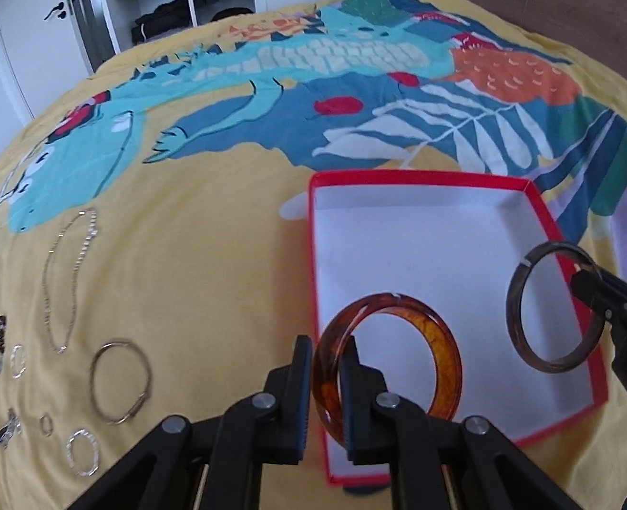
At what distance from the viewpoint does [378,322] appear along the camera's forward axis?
0.192 m

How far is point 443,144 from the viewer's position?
0.283m

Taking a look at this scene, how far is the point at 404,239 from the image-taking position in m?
0.224

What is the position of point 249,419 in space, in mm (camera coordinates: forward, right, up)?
(65, -17, -41)

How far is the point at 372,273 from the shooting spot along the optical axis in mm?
211

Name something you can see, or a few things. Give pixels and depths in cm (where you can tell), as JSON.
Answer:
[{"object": "amber bangle", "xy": [445, 352]}, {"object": "silver chain necklace", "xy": [70, 280]}, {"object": "red box", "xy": [542, 213], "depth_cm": 19.7}, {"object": "thin metal bangle", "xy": [120, 380]}]

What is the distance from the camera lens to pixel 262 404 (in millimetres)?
71

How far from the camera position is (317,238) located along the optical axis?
230 mm

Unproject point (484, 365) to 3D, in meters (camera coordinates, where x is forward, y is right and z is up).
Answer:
(0.169, 0.119, -0.077)

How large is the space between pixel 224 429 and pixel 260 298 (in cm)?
14.6

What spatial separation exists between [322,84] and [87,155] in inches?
14.97

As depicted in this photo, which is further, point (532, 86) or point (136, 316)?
point (532, 86)

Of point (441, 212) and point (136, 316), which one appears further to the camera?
point (441, 212)

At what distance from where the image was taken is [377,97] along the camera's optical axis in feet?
1.134

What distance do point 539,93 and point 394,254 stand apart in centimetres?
39.3

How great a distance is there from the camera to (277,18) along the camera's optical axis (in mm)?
676

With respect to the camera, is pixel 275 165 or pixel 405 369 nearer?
pixel 405 369

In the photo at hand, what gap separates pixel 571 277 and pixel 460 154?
0.189 meters
